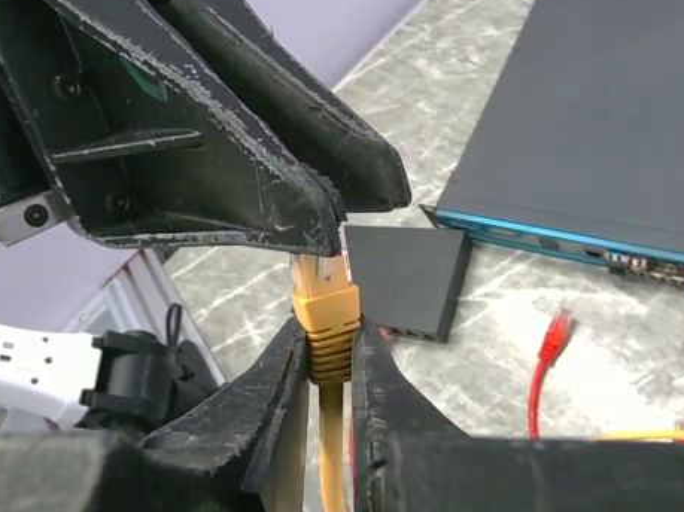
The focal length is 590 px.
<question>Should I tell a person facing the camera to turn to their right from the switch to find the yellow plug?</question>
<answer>yes</answer>
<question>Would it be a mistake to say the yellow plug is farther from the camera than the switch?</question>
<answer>yes</answer>
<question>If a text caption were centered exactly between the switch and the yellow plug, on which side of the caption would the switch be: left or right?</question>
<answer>right</answer>
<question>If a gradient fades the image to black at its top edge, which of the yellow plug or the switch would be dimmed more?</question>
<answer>the switch</answer>
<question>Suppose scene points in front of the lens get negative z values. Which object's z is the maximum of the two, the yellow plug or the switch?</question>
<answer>the yellow plug</answer>
